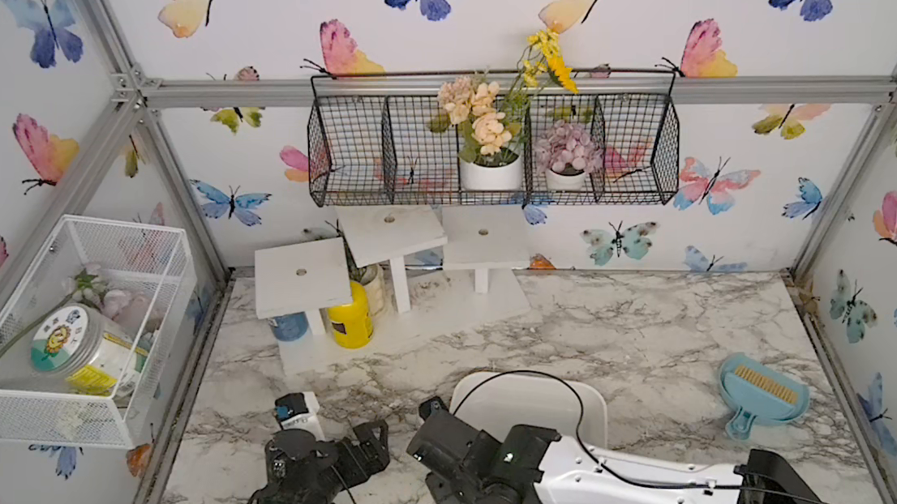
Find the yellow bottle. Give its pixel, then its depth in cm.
(351, 326), 103.9 cm
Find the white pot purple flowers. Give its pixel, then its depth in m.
(566, 153), 0.887 m
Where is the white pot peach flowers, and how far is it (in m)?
(489, 124), 0.828 m
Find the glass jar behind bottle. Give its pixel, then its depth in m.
(378, 276), 1.111 m
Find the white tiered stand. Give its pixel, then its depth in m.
(312, 278), 1.015 m
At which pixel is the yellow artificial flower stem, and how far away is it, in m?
(543, 55), 0.833 m
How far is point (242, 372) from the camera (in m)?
1.09
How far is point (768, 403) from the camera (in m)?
1.03
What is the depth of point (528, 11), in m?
0.90
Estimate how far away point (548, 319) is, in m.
1.16
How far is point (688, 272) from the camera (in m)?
1.25
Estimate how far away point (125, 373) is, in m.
0.68
